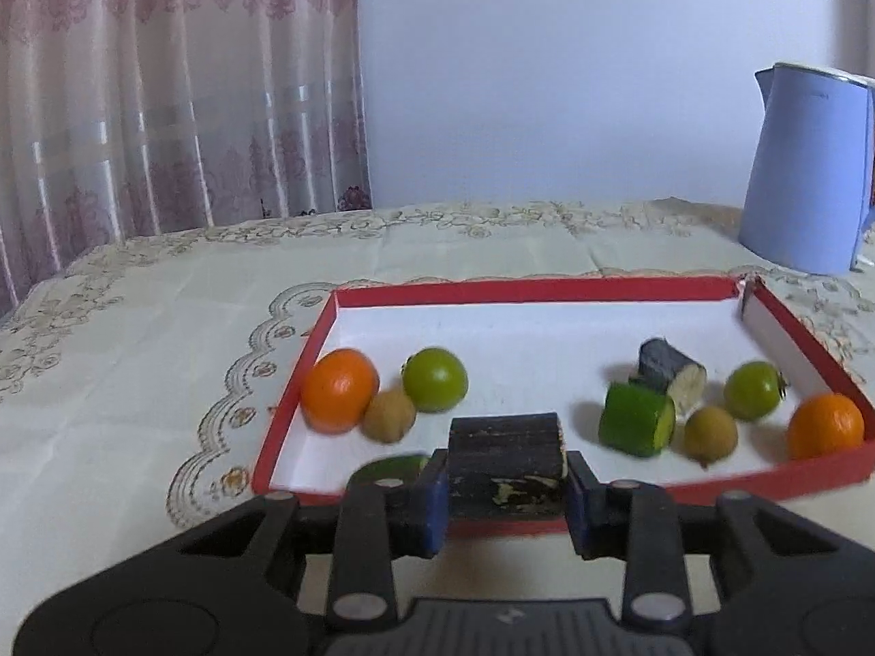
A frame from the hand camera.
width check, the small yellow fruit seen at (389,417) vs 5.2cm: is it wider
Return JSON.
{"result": false}
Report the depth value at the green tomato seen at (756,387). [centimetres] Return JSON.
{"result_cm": 26.7}
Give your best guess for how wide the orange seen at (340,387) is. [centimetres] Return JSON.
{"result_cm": 3.5}
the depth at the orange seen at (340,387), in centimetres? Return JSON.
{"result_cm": 24.6}
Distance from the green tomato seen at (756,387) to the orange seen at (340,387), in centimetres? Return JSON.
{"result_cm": 22.8}
